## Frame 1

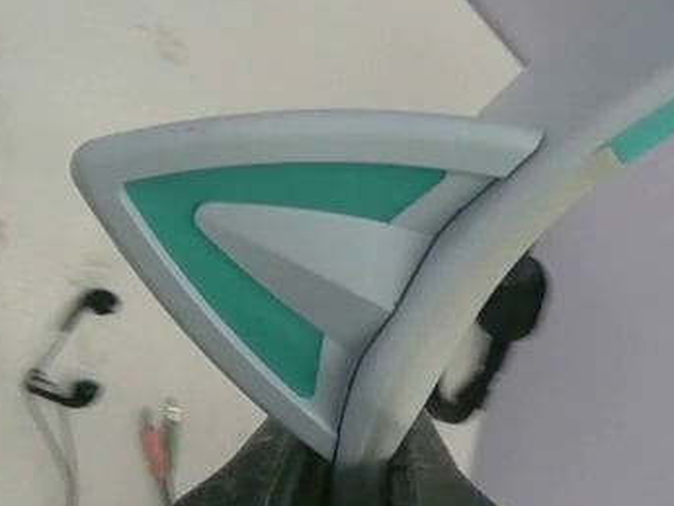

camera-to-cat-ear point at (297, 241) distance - 0.10 m.
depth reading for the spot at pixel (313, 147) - 0.10 m.
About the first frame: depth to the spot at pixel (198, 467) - 0.57 m.
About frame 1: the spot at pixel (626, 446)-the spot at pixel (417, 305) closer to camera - The spot at pixel (417, 305).
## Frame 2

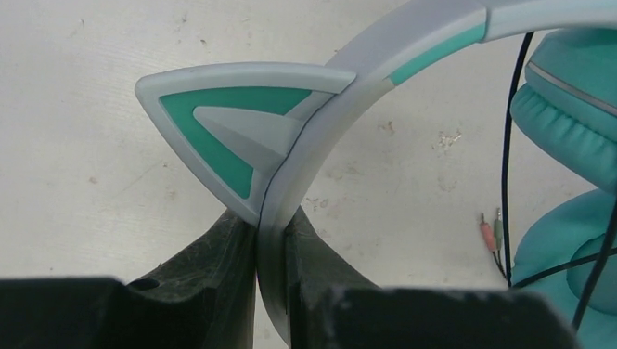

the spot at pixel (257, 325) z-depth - 0.43 m.
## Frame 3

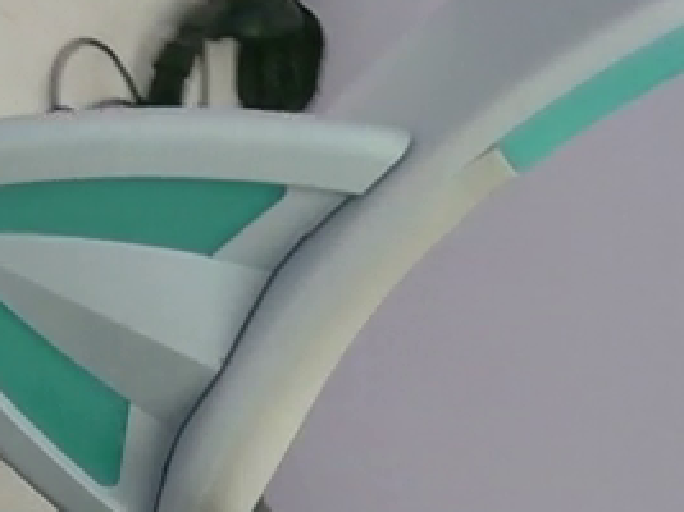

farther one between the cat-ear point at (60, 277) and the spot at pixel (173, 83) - The spot at pixel (173, 83).
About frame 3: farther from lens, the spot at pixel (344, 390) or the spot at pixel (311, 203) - The spot at pixel (344, 390).
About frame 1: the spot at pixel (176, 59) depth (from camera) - 0.53 m.
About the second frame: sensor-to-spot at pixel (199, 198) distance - 0.41 m.
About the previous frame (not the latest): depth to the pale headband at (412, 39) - 0.09 m.
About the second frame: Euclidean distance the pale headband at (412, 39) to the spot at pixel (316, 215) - 0.35 m.
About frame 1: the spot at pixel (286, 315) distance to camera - 0.11 m.
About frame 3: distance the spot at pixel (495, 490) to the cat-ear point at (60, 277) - 0.82 m.
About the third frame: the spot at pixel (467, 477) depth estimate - 0.89 m.
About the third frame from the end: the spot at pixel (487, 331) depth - 0.85 m.
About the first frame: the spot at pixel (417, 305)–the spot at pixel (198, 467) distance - 0.49 m.
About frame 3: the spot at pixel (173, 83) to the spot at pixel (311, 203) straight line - 0.70 m.
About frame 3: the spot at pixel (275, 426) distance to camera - 0.10 m.
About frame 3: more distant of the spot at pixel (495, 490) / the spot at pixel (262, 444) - The spot at pixel (495, 490).
